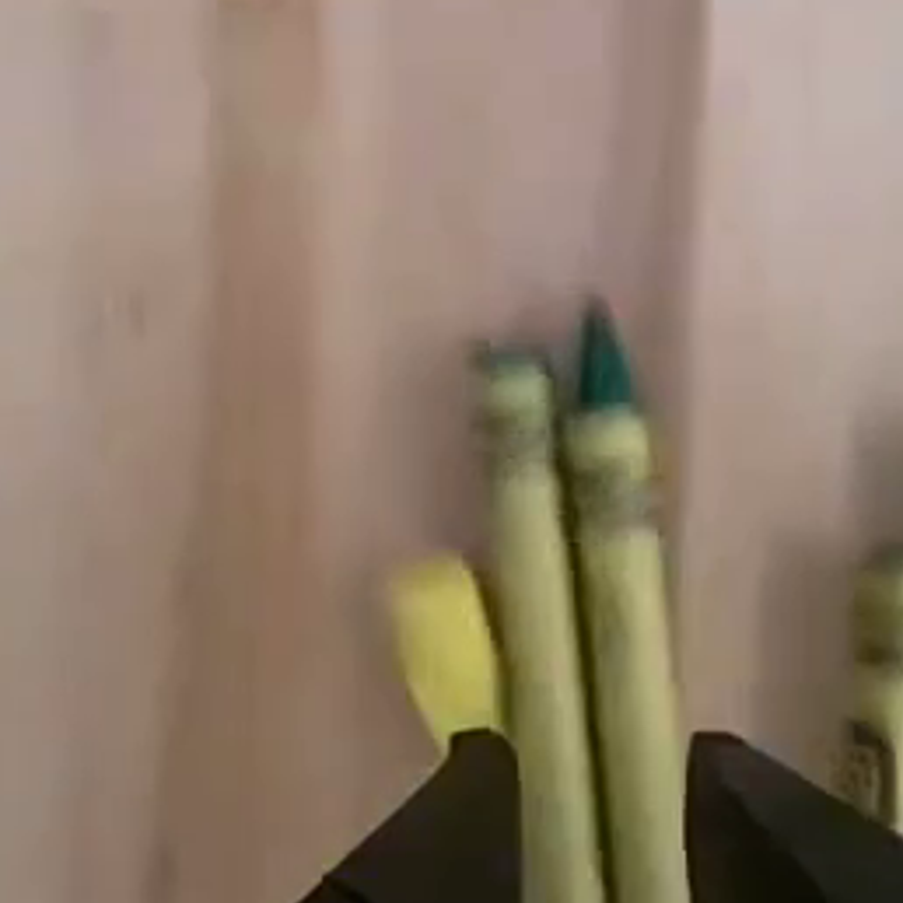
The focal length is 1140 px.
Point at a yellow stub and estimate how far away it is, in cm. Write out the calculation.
Position in the image: (446, 652)
Edges: (404, 664), (492, 640)
Size in the image = sqrt((492 - 404)^2 + (664 - 640)^2) = 91 px
Physical size: about 1.0 cm
Distance = focal length * physical size / size in the image = 1140 * 1.0 / 91 = 12.5 cm
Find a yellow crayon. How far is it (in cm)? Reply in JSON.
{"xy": [897, 586], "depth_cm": 12.0}
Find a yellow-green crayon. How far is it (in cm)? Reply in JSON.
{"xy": [610, 446], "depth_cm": 12.3}
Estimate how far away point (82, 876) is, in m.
0.144
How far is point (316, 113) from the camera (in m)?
0.128
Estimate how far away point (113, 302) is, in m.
0.134
